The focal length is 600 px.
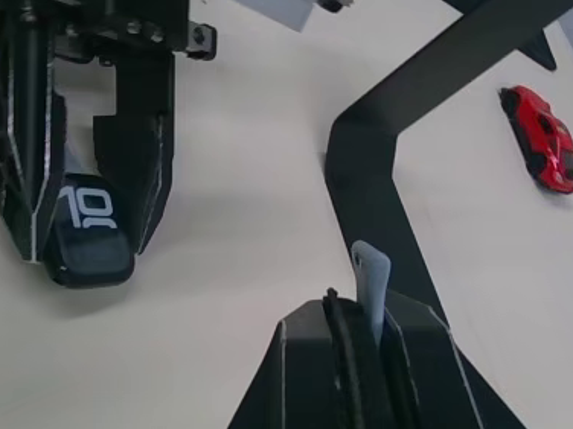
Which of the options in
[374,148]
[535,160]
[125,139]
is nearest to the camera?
[125,139]

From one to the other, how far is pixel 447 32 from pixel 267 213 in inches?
4.45

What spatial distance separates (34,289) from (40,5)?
8.8 centimetres

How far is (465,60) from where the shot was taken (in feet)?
0.93

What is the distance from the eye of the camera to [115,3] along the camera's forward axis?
7.09 inches

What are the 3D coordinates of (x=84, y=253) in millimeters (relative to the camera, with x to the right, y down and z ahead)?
(-64, 12, 188)

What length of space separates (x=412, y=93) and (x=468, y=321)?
0.425ft

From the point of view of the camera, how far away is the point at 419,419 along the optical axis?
61 mm

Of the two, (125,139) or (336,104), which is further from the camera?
(336,104)

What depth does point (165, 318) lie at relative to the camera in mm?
217

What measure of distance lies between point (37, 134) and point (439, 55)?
0.19m

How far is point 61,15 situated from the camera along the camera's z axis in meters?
0.18

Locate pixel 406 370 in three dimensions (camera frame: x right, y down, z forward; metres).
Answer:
(0.014, 0.018, 0.068)

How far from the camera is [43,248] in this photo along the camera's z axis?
182 millimetres

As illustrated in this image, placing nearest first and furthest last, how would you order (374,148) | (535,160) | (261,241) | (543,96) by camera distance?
1. (261,241)
2. (374,148)
3. (535,160)
4. (543,96)

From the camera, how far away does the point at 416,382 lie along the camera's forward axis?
6.6 centimetres

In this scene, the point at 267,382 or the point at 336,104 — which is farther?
the point at 336,104

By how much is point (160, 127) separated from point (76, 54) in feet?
0.12

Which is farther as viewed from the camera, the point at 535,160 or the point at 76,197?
the point at 535,160

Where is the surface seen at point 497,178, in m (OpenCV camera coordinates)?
(0.152, -0.025, 0.431)

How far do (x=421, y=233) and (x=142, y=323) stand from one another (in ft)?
0.61

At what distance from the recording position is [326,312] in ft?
0.27

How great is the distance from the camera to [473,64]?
0.29 meters
